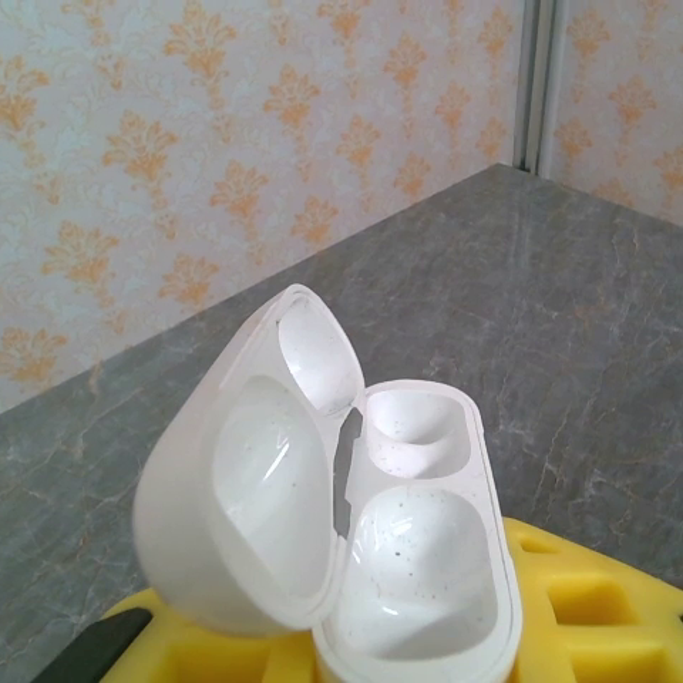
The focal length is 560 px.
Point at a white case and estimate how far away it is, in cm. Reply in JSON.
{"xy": [281, 522], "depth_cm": 6.3}
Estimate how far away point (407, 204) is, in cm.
67.1
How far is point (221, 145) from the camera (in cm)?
47.7
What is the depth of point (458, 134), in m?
0.678
